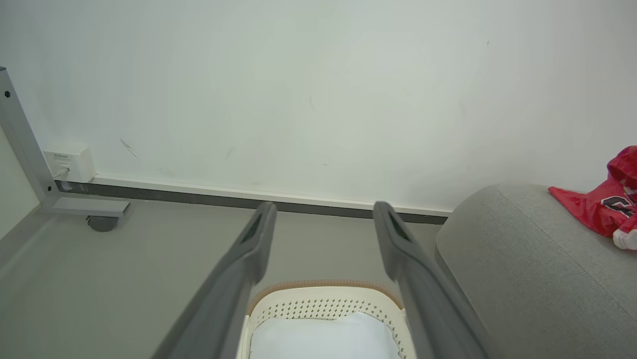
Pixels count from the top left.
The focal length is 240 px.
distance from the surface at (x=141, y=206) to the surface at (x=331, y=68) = 686 millimetres.
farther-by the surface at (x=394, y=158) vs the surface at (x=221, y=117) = 128 millimetres.
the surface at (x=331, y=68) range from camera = 598 millimetres.
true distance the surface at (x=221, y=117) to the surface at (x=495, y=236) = 716 millimetres.
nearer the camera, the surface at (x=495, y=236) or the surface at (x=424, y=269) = The surface at (x=424, y=269).
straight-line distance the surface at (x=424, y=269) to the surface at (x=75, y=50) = 808 millimetres.
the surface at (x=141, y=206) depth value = 728 millimetres.
